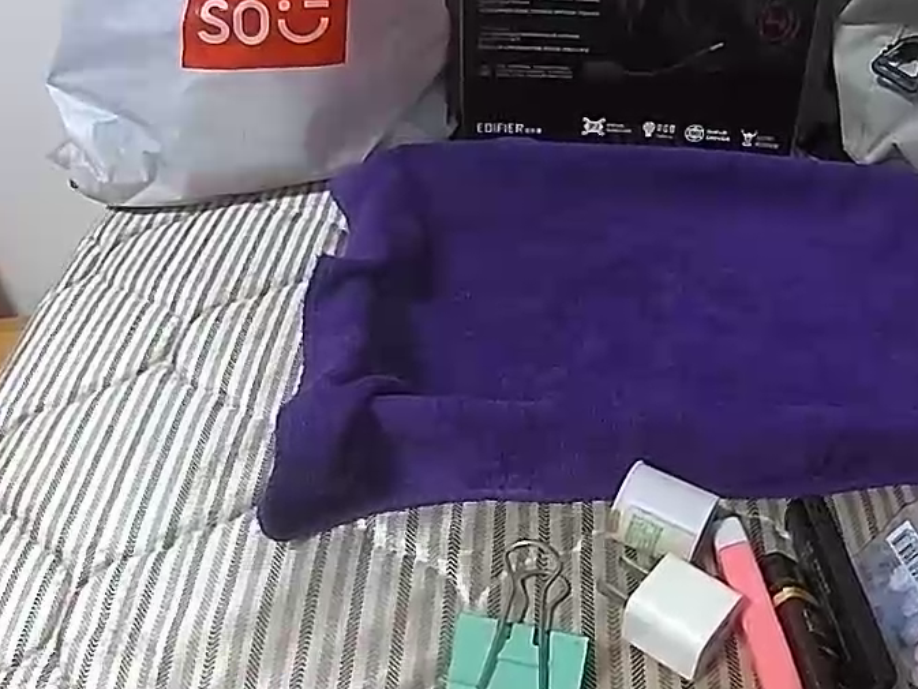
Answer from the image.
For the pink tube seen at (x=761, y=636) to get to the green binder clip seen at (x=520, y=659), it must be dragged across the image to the left.
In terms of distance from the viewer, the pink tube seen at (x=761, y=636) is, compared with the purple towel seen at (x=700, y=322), closer.
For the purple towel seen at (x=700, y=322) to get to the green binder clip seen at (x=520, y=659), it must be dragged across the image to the left.
